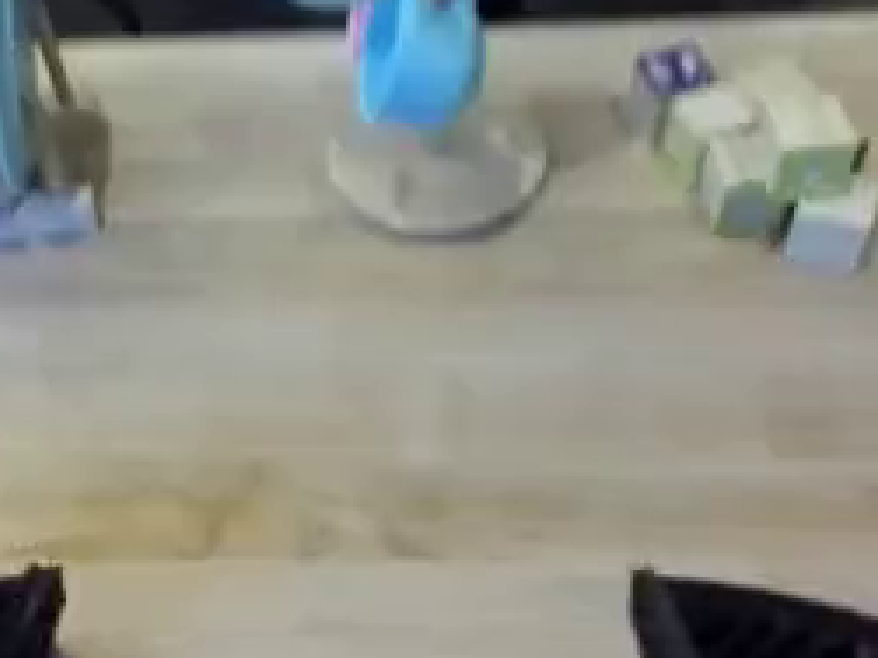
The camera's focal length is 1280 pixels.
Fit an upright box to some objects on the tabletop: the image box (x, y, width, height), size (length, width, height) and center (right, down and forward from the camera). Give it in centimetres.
1. wooden block: [763, 94, 105, 106], [3.3, 3.0, 5.9], [15.0, -6.1, 56.1] cm
2. wooden block: [700, 126, 80, 112], [3.1, 2.9, 3.4], [12.8, -5.8, 57.6] cm
3. wooden block: [658, 84, 98, 105], [3.3, 2.7, 3.1], [11.7, -8.3, 59.9] cm

